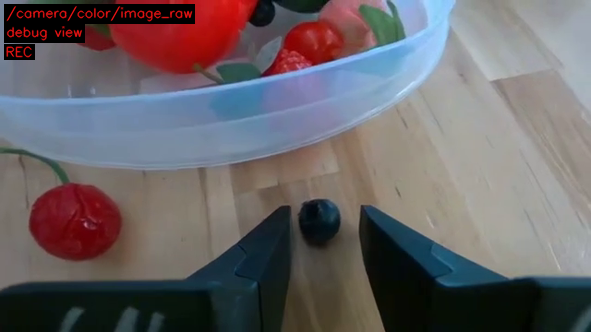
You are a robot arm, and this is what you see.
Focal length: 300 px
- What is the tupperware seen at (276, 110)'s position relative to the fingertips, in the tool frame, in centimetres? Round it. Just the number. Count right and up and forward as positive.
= -2, 4, -1
